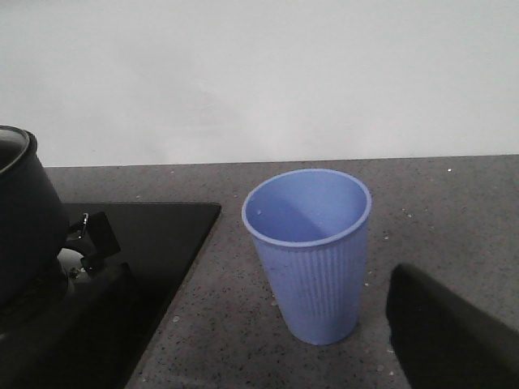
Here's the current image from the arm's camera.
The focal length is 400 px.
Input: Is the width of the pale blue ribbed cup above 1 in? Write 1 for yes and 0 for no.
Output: 1
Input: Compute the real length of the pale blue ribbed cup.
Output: Around 4.7 in, longest side.
